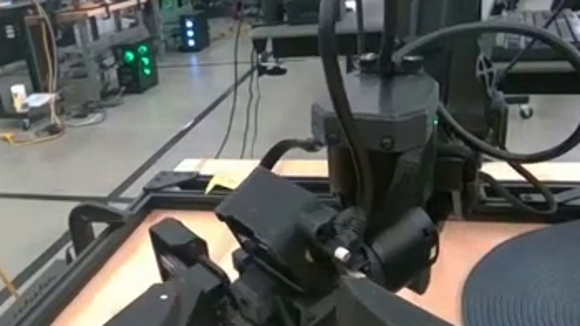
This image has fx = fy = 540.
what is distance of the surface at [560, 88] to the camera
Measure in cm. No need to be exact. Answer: The camera is 102 cm from the surface at [560, 88].
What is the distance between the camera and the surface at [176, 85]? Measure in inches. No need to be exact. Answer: It's roughly 197 in from the lens.
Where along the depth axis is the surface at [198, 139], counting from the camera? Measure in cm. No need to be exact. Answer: 355 cm from the camera.
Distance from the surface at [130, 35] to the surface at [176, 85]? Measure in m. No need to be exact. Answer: Straight line: 0.66 m.
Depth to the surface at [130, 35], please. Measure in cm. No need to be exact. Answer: Approximately 501 cm.
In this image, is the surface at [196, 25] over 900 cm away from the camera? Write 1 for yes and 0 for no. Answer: 0
